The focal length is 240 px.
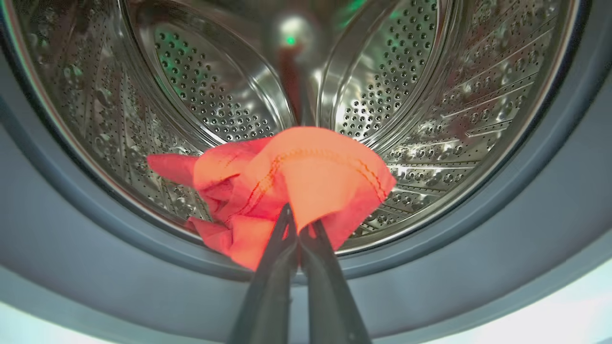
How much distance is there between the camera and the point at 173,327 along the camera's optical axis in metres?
0.139

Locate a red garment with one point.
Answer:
(306, 177)

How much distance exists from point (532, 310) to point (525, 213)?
7.4cm

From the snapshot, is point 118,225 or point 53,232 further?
point 118,225

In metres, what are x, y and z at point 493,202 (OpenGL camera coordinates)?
(0.125, -0.024, -0.154)

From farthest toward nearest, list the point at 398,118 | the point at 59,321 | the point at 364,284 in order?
the point at 398,118
the point at 364,284
the point at 59,321

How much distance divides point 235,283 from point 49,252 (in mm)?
113

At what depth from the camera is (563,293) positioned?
0.136 m

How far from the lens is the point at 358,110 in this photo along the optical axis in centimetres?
40.1

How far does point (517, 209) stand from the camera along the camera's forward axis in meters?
0.140

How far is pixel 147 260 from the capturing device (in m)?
0.156

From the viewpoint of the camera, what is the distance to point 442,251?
172 mm

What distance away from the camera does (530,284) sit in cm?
12.3

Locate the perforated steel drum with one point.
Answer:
[215, 110]

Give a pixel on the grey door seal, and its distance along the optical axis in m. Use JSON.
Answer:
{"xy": [95, 267], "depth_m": 0.126}

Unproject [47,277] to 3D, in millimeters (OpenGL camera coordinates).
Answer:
(-122, -53, -103)

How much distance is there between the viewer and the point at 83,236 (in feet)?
0.424

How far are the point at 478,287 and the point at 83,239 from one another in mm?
238

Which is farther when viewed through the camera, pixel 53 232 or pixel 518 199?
pixel 518 199

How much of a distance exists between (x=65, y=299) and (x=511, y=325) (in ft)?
0.883
